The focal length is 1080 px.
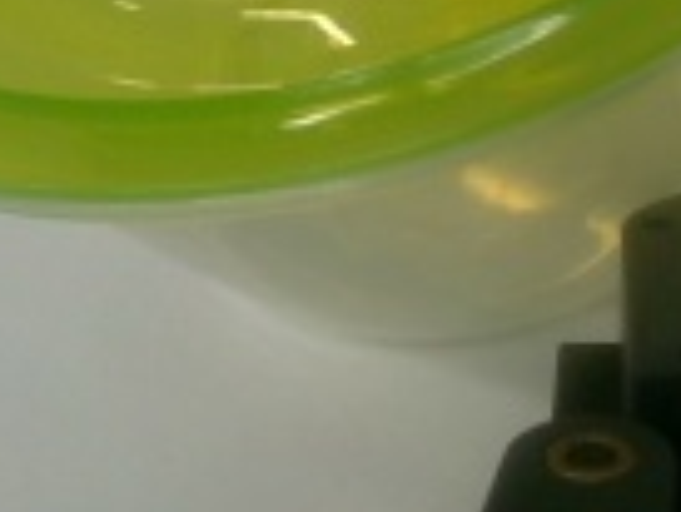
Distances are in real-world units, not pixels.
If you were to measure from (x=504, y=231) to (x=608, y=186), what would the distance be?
13 millimetres

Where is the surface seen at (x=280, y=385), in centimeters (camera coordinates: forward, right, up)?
(13.3, -0.6, -1.5)

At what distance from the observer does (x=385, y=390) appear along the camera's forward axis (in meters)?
0.13

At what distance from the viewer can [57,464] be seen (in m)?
0.14

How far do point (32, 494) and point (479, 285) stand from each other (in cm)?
5.9

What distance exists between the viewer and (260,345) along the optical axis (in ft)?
0.45

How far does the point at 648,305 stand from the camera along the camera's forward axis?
83mm

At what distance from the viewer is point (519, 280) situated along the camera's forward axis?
115 millimetres

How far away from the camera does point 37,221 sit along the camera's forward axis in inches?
5.97

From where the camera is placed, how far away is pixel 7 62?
0.580ft

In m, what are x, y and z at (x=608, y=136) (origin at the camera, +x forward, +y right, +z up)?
(0.121, 0.031, 0.014)

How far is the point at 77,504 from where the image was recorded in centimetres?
13.5

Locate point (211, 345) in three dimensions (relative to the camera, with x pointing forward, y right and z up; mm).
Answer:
(139, -15, -11)

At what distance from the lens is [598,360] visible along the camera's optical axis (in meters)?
0.09
